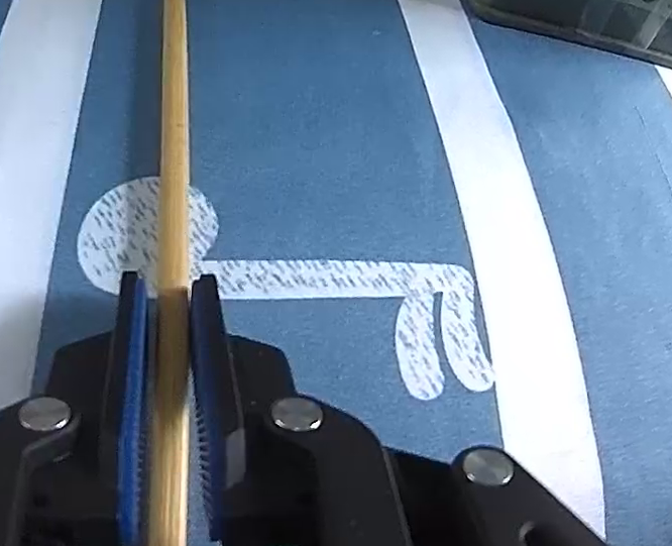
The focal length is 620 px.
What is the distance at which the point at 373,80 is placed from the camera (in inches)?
7.16

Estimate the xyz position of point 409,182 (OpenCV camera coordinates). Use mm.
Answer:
(20, -24, 166)

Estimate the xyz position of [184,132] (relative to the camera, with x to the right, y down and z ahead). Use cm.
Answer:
(-3.7, -3.4, 14.5)

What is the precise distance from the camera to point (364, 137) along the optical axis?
0.554 ft

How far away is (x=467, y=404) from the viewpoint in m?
0.14

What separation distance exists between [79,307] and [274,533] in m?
0.07

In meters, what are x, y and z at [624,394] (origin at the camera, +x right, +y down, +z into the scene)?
(0.079, 0.035, 0.154)

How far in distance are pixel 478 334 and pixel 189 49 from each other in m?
0.11

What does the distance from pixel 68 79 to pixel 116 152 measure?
0.03 metres

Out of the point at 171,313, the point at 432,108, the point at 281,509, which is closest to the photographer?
the point at 281,509

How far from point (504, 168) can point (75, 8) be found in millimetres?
138

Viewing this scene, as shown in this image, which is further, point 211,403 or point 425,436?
point 425,436

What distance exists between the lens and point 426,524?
78 millimetres

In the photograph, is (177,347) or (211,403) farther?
(177,347)

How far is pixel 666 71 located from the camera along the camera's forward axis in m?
0.24

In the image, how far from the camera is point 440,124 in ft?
0.59

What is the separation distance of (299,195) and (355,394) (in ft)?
0.17

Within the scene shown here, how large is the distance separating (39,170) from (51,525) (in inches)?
3.83

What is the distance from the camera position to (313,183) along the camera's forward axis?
6.14 inches

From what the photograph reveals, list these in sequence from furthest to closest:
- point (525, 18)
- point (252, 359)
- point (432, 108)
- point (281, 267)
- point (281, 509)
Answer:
point (525, 18), point (432, 108), point (281, 267), point (252, 359), point (281, 509)

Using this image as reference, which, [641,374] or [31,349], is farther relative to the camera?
[641,374]

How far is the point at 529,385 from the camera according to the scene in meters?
0.15

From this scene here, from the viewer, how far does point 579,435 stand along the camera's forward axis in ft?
0.47
